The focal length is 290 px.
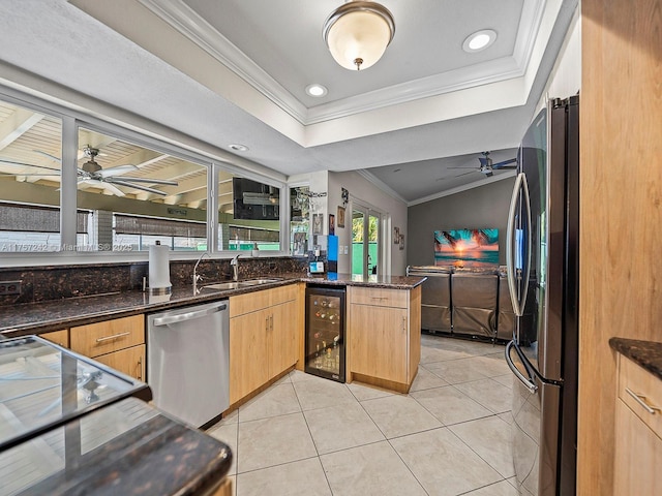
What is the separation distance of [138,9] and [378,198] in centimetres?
479

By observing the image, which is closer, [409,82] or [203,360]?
[203,360]

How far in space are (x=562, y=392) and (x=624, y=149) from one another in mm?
960

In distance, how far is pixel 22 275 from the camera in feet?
5.38

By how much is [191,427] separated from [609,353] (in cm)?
138

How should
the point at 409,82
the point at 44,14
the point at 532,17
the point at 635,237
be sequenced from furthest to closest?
1. the point at 409,82
2. the point at 532,17
3. the point at 44,14
4. the point at 635,237

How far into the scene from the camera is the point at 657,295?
39.6 inches

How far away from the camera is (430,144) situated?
2.82m

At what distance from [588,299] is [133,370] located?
2.13 meters

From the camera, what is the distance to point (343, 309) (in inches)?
105

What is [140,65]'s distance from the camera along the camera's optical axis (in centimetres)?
159

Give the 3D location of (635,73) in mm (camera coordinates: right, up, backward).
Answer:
(1091, 624, -1032)

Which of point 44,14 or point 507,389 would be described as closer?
point 44,14

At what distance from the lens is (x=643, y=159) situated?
40.2 inches

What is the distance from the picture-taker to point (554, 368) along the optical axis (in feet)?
3.86

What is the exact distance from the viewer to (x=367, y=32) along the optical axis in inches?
53.9

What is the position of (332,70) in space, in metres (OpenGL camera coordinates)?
(0.01, 1.34, -2.18)

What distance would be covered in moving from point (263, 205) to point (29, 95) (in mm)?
2174

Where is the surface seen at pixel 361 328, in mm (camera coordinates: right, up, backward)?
(275, -721, -2594)

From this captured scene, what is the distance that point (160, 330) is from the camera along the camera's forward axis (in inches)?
65.0

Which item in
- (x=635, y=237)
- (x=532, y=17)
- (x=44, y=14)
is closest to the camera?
(x=635, y=237)

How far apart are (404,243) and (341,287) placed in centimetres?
564

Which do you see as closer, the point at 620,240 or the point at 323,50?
the point at 620,240
